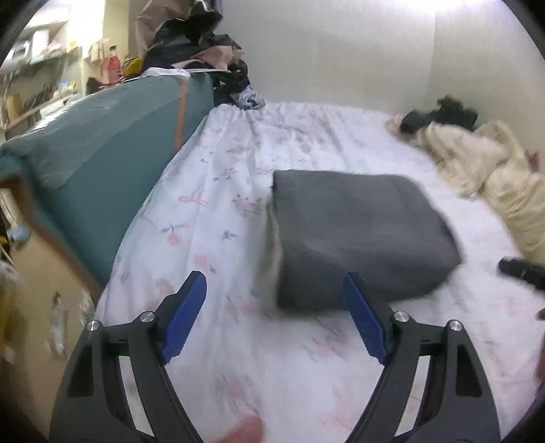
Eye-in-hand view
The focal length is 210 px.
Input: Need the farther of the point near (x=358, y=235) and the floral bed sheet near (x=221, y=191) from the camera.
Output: That's the floral bed sheet.
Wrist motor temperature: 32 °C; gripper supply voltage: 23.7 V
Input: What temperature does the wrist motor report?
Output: The wrist motor reports 32 °C.
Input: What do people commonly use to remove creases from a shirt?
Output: A clothes iron or steamer
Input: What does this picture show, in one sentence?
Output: A folded dark grey cloth lies on a bed with a pale flowered sheet, with a gripper's two blue-tipped fingers in front and piled fabrics behind.
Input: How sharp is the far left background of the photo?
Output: Blurry and out of focus
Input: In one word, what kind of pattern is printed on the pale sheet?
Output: Floral
